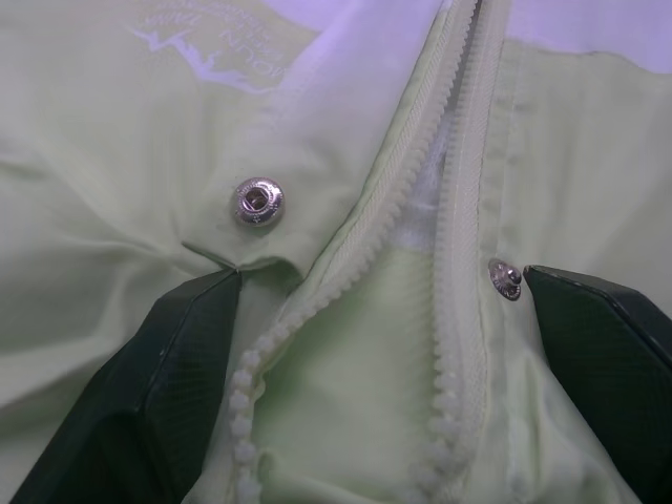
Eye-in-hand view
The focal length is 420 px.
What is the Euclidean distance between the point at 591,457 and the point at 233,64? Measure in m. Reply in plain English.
Best guess: 0.139 meters.
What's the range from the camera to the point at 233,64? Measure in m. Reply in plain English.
Maybe 0.134 meters.
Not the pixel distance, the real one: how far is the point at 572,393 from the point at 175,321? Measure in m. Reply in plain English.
~0.077 meters
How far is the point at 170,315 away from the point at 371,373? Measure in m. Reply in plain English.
0.041 meters or so.
